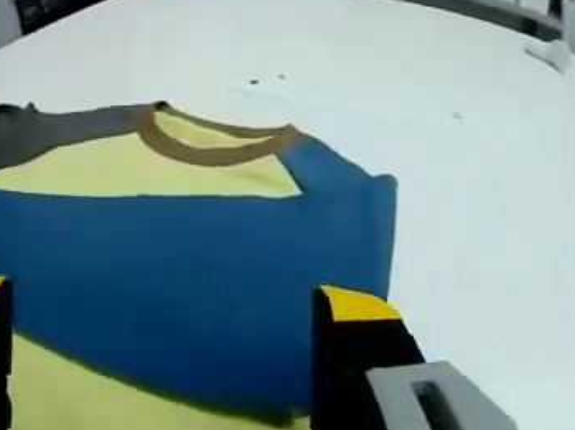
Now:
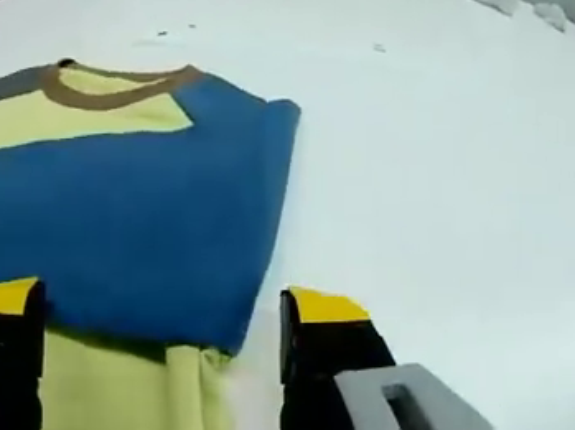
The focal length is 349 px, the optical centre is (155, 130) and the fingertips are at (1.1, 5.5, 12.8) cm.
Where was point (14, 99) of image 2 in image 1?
[107, 140]
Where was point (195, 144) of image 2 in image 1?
[303, 214]
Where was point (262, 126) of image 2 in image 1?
[368, 202]
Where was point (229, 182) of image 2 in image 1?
[341, 258]
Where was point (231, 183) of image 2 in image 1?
[342, 260]
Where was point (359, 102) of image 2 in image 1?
[443, 176]
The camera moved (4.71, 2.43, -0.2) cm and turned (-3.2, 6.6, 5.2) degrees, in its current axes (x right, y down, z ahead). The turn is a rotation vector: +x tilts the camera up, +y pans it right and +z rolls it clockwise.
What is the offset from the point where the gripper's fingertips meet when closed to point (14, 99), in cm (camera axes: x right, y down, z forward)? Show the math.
Match in image 1: (107, 140)
Lens distortion: too large to triangulate
Estimated depth ≈ 28.2 cm
Right of the camera ≈ -12.2 cm
Down from the camera ≈ -2.6 cm
From the fingertips = (right, down, depth) − fingertips = (-12.2, -2.6, 28.2) − (1.1, 5.5, 12.8) = (-13.3, -8.1, 15.4) cm
Would the fingertips close on that exact spot? no
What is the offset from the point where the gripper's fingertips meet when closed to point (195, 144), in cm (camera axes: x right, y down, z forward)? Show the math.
Match in image 1: (303, 214)
Lens distortion: too large to triangulate
Estimated depth ≈ 20.3 cm
Right of the camera = (x − centre x) × depth / focal length = (195 − 155) × 20.3 / 349 = 2.3 cm
Down from the camera = (y − centre y) × depth / focal length = (144 − 130) × 20.3 / 349 = 0.8 cm
From the fingertips = (right, down, depth) − fingertips = (2.3, 0.8, 20.3) − (1.1, 5.5, 12.8) = (1.2, -4.7, 7.5) cm
Would the fingertips close on that exact spot? no
